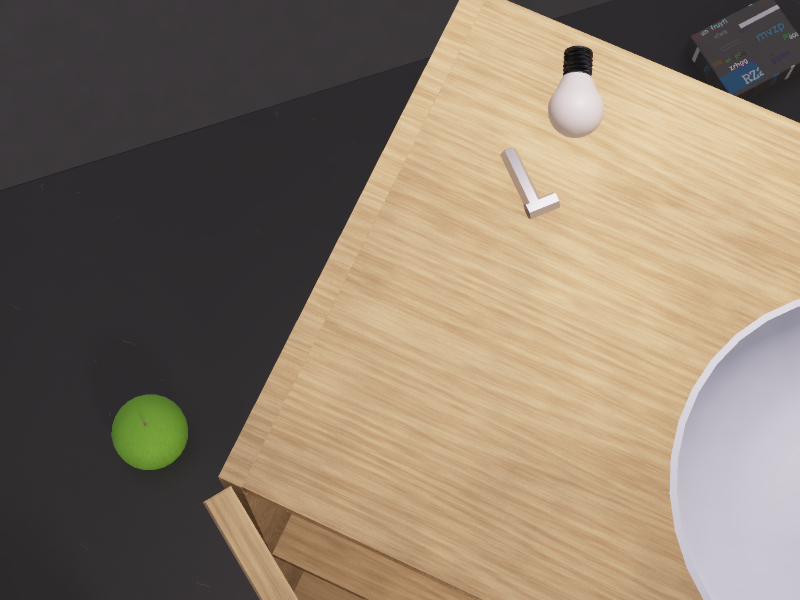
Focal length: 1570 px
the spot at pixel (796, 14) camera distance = 1.46 m
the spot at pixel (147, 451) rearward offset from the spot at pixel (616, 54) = 0.53 m
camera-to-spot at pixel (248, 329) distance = 1.36 m
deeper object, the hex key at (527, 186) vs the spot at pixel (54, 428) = The spot at pixel (54, 428)
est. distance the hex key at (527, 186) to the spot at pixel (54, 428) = 0.72 m
